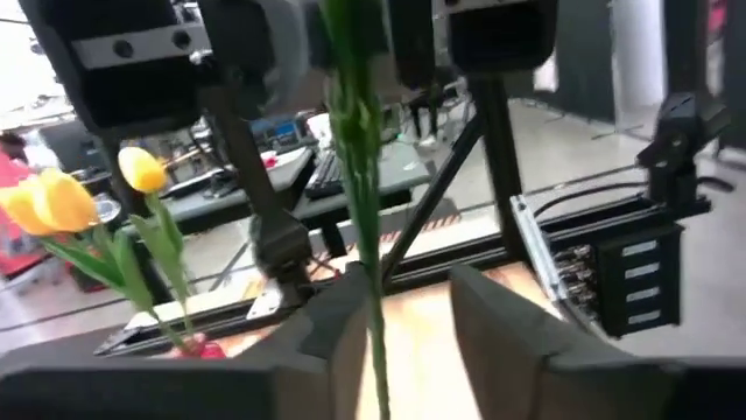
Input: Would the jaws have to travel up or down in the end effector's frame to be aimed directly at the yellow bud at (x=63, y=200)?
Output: down
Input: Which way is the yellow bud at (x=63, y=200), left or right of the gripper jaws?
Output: left
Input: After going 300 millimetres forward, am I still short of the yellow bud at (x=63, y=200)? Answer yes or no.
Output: no
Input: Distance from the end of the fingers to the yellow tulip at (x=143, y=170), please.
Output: about 332 millimetres
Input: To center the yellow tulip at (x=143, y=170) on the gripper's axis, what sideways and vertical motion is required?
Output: left by 226 millimetres, down by 26 millimetres
